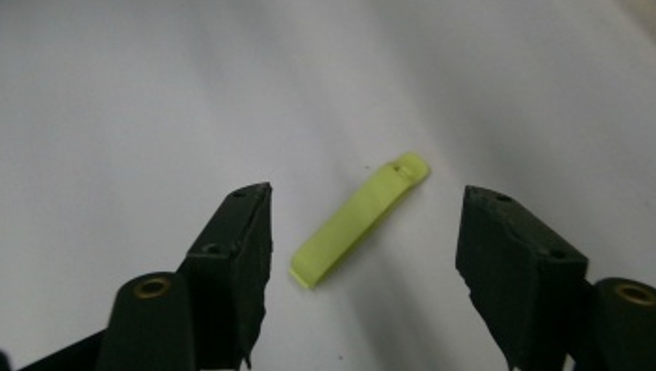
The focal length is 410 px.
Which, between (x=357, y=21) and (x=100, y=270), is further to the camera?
(x=357, y=21)

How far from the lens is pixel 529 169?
160mm

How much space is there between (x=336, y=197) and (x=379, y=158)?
25 mm

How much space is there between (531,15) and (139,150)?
18.9 cm

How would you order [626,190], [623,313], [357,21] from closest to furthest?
[623,313] < [626,190] < [357,21]

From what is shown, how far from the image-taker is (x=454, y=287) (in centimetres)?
14.8

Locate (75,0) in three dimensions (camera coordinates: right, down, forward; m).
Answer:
(-0.139, -0.102, 0.222)

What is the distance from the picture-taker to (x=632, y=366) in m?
0.052

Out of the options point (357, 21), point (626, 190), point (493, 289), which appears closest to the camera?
point (493, 289)

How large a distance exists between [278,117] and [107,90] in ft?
0.291

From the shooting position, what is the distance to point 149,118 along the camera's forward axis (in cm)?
19.0

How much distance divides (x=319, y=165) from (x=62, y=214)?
115 mm

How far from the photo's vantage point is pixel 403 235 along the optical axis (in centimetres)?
15.7

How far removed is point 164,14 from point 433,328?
0.199 m

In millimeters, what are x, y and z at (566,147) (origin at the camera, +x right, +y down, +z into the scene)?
(95, -15, 162)

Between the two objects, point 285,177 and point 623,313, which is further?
point 285,177

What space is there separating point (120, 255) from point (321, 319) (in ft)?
0.286

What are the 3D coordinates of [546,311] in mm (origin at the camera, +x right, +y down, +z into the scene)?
(37, 21, 69)

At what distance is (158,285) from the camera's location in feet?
0.219

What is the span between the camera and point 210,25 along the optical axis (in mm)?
205

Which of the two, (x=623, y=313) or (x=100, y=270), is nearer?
(x=623, y=313)

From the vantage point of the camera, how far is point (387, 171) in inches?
6.02

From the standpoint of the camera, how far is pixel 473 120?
0.170 m
